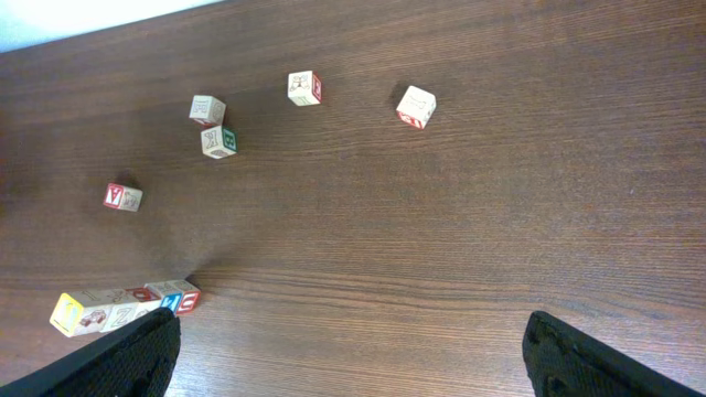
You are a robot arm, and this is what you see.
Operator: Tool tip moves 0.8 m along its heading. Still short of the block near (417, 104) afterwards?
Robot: No
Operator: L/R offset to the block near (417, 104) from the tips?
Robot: Right by 69 mm
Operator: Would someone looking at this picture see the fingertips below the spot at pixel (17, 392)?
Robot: No
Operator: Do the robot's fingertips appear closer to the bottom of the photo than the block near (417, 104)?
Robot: Yes
